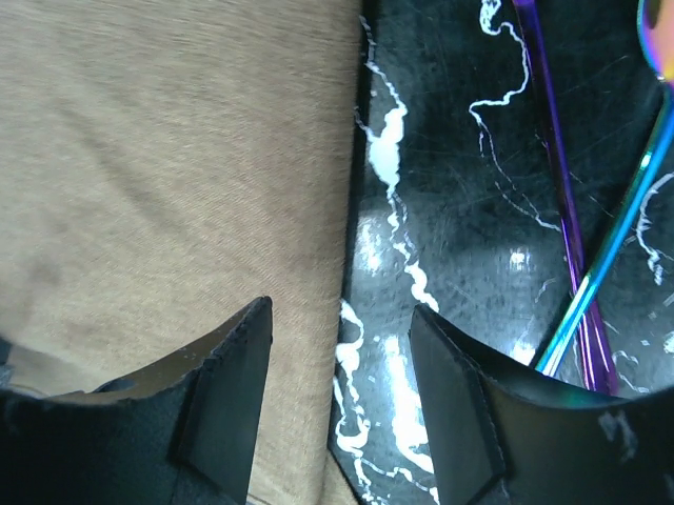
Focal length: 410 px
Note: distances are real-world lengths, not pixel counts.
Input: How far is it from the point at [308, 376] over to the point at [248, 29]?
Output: The distance from the point at [308, 376] to the point at [248, 29] is 6.6 inches.
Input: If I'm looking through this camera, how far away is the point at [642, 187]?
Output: The point at [642, 187] has a depth from the camera of 4.8 inches.
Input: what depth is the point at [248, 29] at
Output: The camera is separated from the point at [248, 29] by 5.4 inches.
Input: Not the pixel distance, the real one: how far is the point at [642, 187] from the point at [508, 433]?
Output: Measured in 3D, the distance from the point at [642, 187] to the point at [508, 433] is 4.0 inches.
